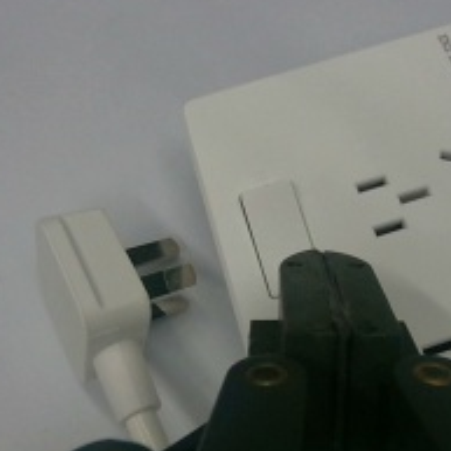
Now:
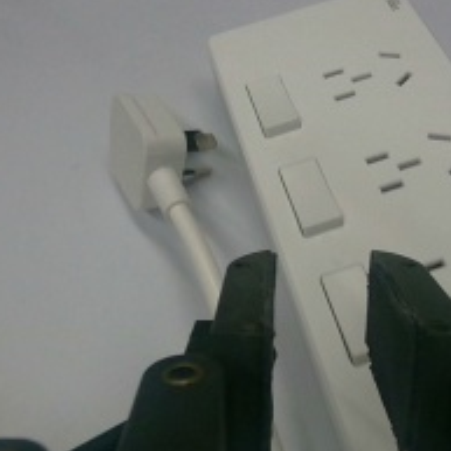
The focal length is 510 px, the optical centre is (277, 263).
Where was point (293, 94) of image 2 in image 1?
[312, 218]
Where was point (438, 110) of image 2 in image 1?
out of view
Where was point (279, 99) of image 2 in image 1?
[291, 227]
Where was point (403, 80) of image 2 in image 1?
out of view
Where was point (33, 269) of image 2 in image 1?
out of view
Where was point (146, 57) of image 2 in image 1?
[96, 100]
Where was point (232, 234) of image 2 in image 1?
hidden
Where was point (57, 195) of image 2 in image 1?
out of view
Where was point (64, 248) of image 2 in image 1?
out of view
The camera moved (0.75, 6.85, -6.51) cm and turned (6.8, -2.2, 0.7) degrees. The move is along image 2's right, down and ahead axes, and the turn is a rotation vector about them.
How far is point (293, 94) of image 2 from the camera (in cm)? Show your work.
Same point in image 1: (312, 218)
Lens distortion: small
Without the rotation = (312, 218) rotated by (-6.8, 2.2, -0.7) degrees = (331, 278)
Parallax in y = 278 - 94 = 184 px
Pixels from centre = 278 - 263 = 15 px
Depth = (focal length * move down - pixels from centre * move ahead) / parallax = (510 * 6.85 - 15 * (-6.51)) / 184 = (3493.5 - (-97.65)) / 184 = 3591.15 / 184 = 19.5 cm
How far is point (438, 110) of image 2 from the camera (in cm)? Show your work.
Same point in image 1: out of view, so can't triangulate
Depth: about 18.2 cm
